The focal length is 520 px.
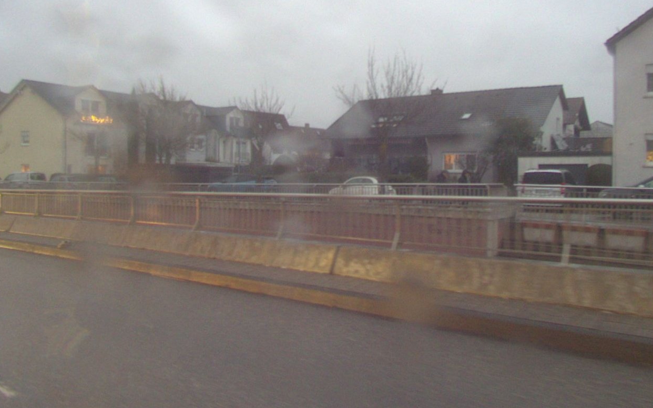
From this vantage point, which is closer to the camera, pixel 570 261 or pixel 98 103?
pixel 570 261

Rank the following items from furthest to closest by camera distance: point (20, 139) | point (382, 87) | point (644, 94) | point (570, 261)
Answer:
point (20, 139) → point (644, 94) → point (382, 87) → point (570, 261)

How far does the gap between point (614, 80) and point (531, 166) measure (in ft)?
23.6

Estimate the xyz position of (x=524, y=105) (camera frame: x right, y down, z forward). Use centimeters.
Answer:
(1386, -667, 3633)

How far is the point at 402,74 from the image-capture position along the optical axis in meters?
20.0

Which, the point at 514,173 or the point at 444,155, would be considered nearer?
the point at 514,173

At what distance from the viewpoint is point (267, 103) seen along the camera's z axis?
2197cm

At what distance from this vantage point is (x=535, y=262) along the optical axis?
1363 centimetres

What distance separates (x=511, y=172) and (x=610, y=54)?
10143 millimetres

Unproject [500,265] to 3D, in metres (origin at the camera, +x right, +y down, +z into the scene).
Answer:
(4.63, 1.58, 14.16)

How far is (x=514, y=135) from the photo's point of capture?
102 feet

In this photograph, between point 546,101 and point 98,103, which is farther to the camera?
point 98,103

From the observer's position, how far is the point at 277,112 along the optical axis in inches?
885

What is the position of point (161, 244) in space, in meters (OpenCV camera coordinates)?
(-2.92, 0.68, 9.32)

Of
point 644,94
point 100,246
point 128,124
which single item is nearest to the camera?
point 100,246

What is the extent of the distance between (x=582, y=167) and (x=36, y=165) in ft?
138

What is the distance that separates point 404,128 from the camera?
19183 millimetres

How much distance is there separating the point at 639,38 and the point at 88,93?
4125 cm

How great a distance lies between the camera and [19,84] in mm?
44720

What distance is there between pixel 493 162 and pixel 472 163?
1.58m

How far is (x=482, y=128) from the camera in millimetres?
31986

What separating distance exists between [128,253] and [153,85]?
36138mm

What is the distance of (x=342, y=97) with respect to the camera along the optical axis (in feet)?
59.8
